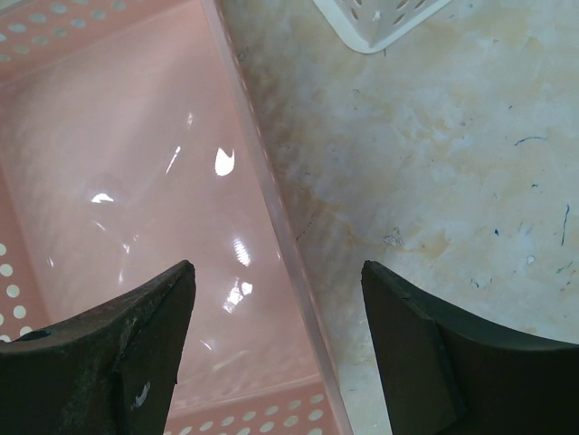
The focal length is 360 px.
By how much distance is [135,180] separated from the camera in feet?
0.804

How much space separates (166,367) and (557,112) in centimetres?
24.6

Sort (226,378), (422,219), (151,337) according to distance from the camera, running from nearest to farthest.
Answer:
(151,337)
(422,219)
(226,378)

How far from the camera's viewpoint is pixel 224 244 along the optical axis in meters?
0.238

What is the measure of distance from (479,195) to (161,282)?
191 millimetres

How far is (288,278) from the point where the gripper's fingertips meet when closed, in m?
0.086

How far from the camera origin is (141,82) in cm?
24.2

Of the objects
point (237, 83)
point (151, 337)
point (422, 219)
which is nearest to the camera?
point (151, 337)

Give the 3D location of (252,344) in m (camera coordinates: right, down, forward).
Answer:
(-0.025, 0.083, 0.237)

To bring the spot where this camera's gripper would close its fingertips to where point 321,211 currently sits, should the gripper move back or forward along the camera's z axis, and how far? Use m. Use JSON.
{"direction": "forward", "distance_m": 0.080}

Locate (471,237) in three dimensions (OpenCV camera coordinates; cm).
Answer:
(11.2, 1.1, 21.7)

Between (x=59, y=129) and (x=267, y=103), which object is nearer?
(x=267, y=103)

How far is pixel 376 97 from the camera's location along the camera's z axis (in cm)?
22.2

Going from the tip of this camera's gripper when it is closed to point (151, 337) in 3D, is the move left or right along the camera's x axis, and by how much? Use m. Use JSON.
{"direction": "left", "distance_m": 0.035}

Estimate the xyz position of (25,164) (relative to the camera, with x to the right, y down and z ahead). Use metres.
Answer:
(-0.192, -0.041, 0.255)

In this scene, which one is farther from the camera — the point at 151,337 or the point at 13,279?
the point at 13,279

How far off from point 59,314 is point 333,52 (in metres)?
0.265

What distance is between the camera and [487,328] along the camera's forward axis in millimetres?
80

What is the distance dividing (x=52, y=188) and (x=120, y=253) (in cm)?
7.1

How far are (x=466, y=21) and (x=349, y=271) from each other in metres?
0.169

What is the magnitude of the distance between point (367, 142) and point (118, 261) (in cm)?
18.8

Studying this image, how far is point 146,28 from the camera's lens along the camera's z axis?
24.0cm

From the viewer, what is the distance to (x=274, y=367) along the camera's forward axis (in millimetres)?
236

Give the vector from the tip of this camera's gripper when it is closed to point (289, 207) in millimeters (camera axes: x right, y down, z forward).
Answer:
(4, -28, 82)

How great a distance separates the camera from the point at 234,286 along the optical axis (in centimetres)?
23.8

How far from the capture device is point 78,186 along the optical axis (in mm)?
251
